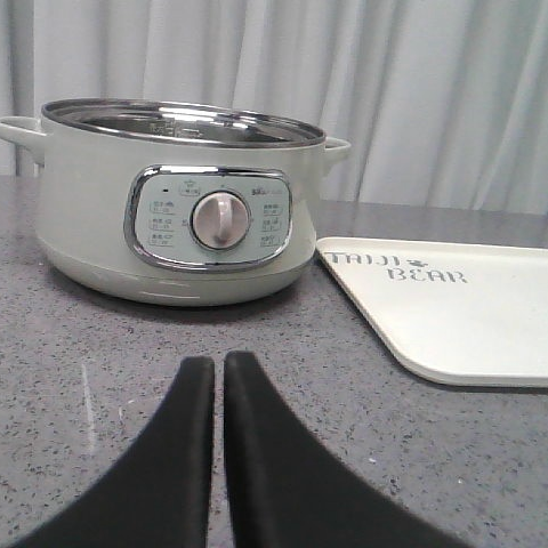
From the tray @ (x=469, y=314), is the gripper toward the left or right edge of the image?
Left.
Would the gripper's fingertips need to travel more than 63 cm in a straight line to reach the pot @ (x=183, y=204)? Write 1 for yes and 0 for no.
0
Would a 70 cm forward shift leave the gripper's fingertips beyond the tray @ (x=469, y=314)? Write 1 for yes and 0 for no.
1
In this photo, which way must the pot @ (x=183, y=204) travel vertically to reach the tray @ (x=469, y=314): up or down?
Down.
